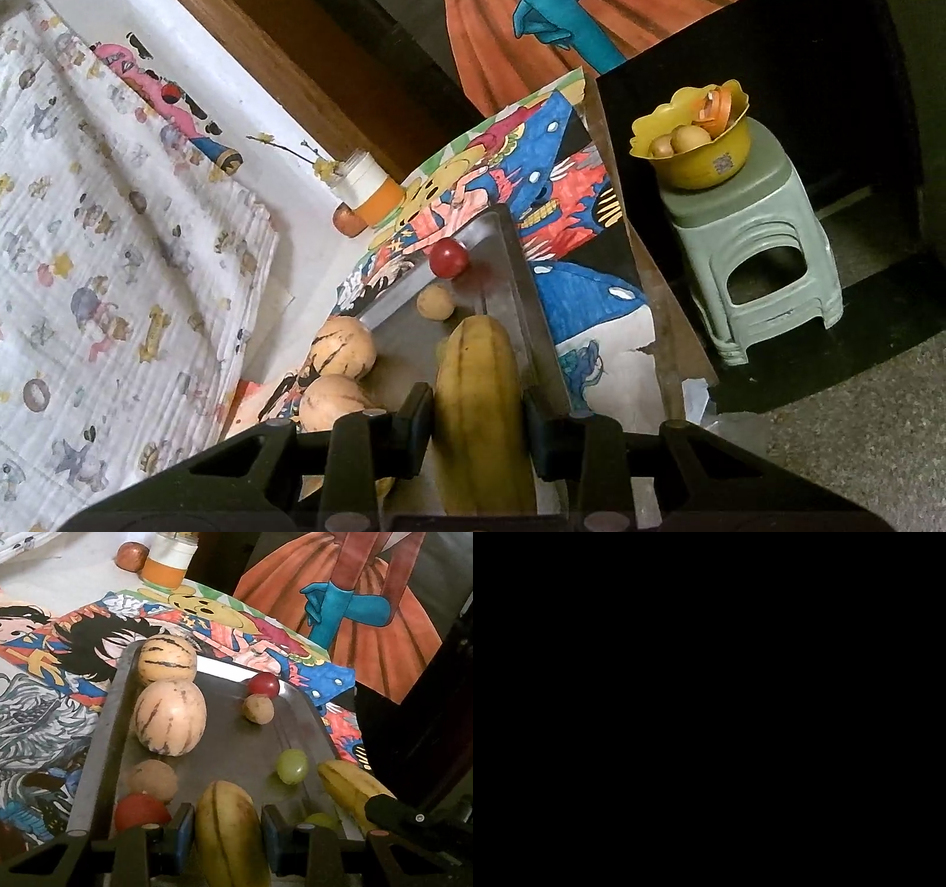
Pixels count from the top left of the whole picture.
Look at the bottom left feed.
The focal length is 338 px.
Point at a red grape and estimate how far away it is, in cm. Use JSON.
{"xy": [263, 684], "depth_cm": 34.0}
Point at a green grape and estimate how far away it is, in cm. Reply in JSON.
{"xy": [292, 765], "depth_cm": 25.3}
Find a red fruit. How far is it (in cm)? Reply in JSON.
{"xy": [140, 810], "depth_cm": 15.5}
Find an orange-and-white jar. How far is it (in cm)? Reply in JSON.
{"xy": [169, 559], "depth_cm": 53.3}
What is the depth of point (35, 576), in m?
0.39
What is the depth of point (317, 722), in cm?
33.2
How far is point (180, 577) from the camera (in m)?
0.57
